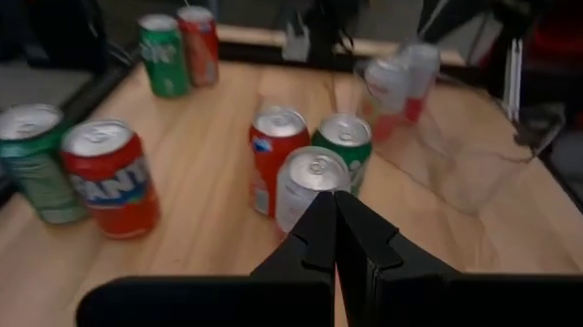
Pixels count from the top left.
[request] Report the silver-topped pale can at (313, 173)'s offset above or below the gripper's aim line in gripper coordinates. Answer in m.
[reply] Down by 0.05 m
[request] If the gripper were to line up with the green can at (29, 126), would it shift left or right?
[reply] Left
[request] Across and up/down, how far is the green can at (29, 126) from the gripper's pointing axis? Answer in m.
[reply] Left by 0.25 m and down by 0.02 m
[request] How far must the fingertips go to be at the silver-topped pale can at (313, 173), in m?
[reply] About 0.16 m
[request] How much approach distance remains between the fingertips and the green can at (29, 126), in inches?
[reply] About 7 in
